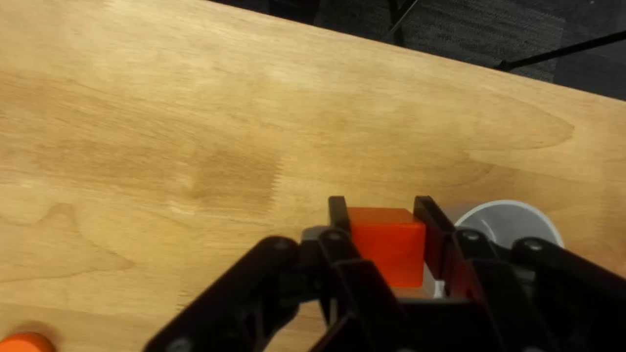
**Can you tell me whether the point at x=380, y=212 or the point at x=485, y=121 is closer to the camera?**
That's the point at x=380, y=212.

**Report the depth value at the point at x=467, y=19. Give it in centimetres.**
Somewhere near 105.9 cm.

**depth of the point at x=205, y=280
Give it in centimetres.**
About 25.3 cm.

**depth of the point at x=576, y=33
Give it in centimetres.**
110.8 cm, roughly.

